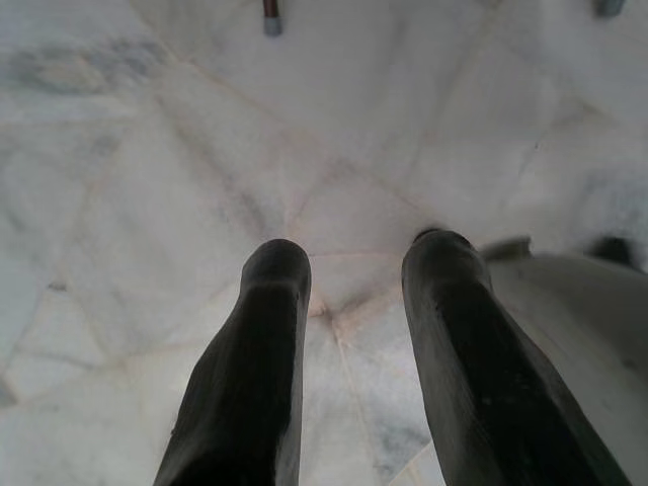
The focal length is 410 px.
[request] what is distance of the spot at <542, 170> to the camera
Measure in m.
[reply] 0.569 metres
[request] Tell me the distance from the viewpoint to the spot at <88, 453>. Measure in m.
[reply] 0.707 metres
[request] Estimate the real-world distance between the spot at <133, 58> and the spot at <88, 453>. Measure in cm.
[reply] 66.3 centimetres
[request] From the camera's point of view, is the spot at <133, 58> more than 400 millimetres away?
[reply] yep
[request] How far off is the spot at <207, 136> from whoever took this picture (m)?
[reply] 0.613 metres
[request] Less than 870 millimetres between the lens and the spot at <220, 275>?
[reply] yep
